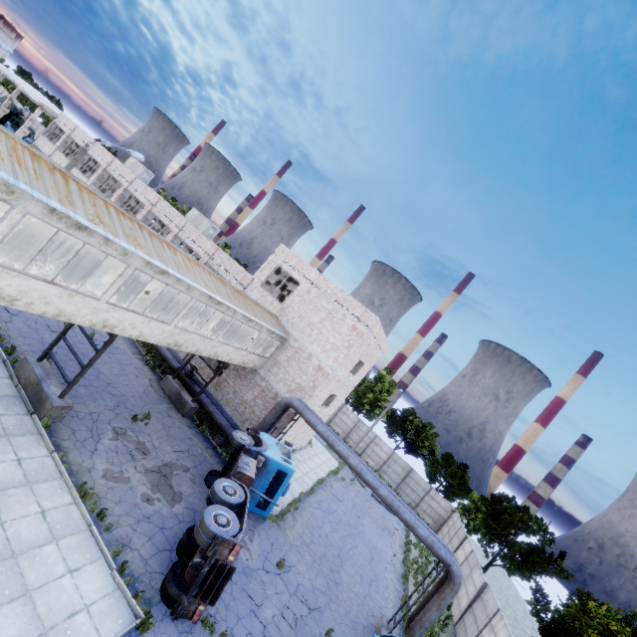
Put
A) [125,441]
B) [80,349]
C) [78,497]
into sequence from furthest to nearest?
[80,349], [125,441], [78,497]

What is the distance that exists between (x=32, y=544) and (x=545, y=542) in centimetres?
3541

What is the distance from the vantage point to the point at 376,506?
30953mm

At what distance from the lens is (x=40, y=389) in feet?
40.0

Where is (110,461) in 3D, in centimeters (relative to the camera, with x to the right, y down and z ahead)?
(-827, 569, 1269)

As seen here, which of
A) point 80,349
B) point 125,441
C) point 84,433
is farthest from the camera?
point 80,349

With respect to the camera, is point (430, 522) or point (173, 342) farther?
point (430, 522)

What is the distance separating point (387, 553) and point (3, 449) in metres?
24.5

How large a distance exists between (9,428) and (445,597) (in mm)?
18825

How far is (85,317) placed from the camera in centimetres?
1015

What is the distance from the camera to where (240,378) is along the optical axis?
2241cm

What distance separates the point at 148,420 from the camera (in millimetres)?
16438

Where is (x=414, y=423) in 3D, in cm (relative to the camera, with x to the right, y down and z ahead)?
(1380, 1508, 4575)

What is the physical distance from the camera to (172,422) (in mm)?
18000

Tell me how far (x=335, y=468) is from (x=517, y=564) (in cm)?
1725

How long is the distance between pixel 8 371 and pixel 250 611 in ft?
43.0

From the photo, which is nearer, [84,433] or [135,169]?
[84,433]

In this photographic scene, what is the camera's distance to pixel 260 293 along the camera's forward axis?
2381 cm

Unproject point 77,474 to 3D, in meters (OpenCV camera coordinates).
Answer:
(-8.47, 5.47, 11.18)

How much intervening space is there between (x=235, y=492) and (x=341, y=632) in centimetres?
836

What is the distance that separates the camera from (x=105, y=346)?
1229 centimetres

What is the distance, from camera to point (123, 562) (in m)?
9.56

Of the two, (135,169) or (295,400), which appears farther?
(135,169)
